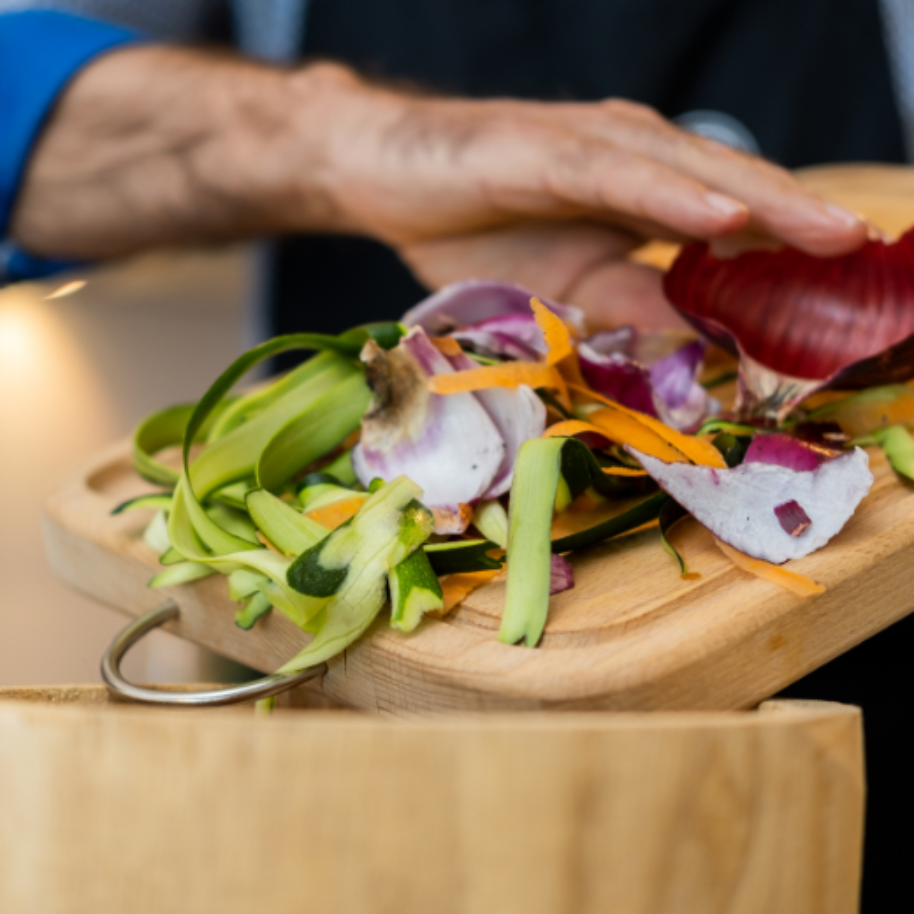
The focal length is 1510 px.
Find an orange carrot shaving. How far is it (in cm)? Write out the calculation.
Pixel: (663, 431)
Edge pixels: (568, 385), (725, 464)
Size in pixels = √((725 − 568)² + (464 − 385)²) = 176 px
True size ≈ 4.8 cm
Depth = focal length × true size / size in pixels = 1510 × 4.8 / 176 = 41.2 cm
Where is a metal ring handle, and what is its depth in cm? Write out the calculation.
Pixel: (188, 696)
Edge pixels: (104, 656), (320, 675)
Size in pixels = √((320 − 104)² + (675 − 656)²) = 217 px
True size ≈ 5.6 cm
Depth = focal length × true size / size in pixels = 1510 × 5.6 / 217 = 39.0 cm
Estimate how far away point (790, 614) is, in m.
0.377
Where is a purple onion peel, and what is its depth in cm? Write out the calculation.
Pixel: (761, 498)
Edge pixels: (661, 487), (858, 503)
Size in pixels = √((858 − 661)² + (503 − 487)²) = 198 px
True size ≈ 5.2 cm
Depth = focal length × true size / size in pixels = 1510 × 5.2 / 198 = 39.7 cm
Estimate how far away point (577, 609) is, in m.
0.386
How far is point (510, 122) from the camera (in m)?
0.604
